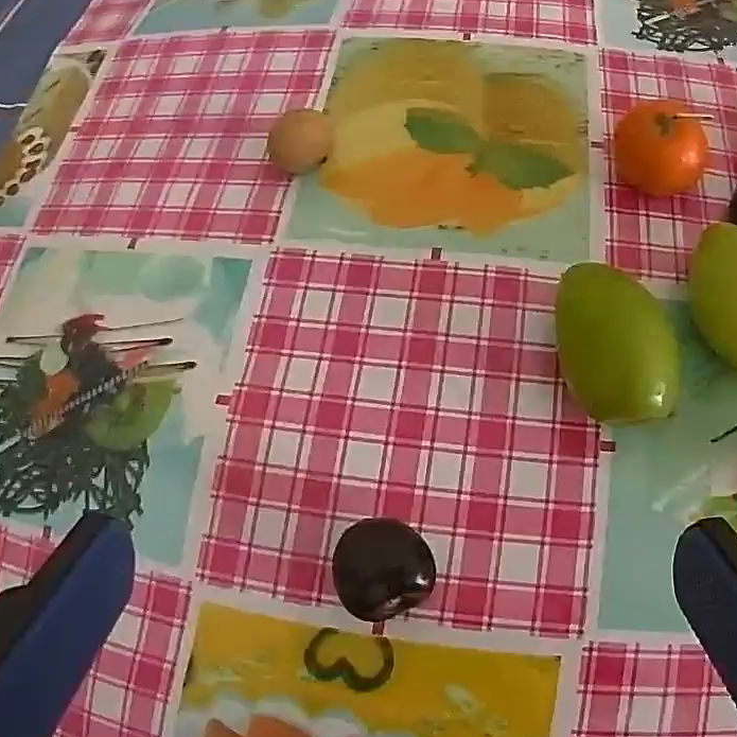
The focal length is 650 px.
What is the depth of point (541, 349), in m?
0.21
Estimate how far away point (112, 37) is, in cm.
31.0
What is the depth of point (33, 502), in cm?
20.5
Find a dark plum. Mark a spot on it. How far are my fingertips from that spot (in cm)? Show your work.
Where the fingertips would meet: pixel (397, 496), depth ≈ 13.1 cm
Dark plum: pixel (385, 569), depth ≈ 16.9 cm
Ahead = object depth − fingertip depth = 16.9 − 13.1 = 3.8 cm
Right of the fingertips ≈ -0.3 cm
Down from the fingertips ≈ 3.2 cm
Total distance = √(ahead² + right² + down²) = √(3.8² + (-0.3)² + 3.2²) = 5.0 cm
